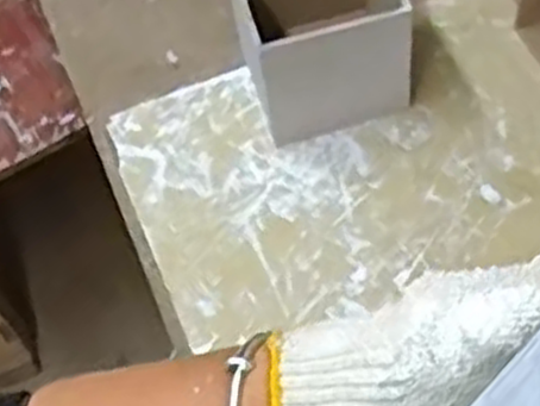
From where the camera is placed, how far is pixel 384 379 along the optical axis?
0.273m

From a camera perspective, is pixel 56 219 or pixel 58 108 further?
pixel 56 219

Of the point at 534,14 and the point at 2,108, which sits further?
the point at 2,108

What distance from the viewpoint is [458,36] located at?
2.529ft

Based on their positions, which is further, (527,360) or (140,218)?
(140,218)

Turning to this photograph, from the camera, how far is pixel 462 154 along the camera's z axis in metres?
0.702

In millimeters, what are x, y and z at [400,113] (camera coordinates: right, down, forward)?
(103, -70, 731)

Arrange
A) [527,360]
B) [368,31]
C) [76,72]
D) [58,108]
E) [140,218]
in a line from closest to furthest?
[527,360] < [368,31] < [140,218] < [76,72] < [58,108]

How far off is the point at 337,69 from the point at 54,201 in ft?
2.298

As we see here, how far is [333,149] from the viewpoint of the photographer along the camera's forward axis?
71.6 cm

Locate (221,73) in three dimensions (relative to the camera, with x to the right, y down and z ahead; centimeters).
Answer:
(-3.9, -10.6, 77.6)

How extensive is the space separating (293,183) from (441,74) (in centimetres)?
16.0

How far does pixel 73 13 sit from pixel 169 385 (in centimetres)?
60.8

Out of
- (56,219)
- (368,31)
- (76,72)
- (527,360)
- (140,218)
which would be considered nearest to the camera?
(527,360)

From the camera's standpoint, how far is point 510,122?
717 millimetres

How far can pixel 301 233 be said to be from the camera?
2.236ft

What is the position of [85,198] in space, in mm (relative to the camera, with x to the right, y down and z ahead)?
(-251, -6, 1296)

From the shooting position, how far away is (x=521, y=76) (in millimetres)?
740

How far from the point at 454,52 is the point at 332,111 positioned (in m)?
0.131

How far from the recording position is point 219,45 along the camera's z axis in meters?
0.804

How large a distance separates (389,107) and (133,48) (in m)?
0.230

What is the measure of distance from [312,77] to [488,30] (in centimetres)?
19.6

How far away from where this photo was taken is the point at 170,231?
70.0cm
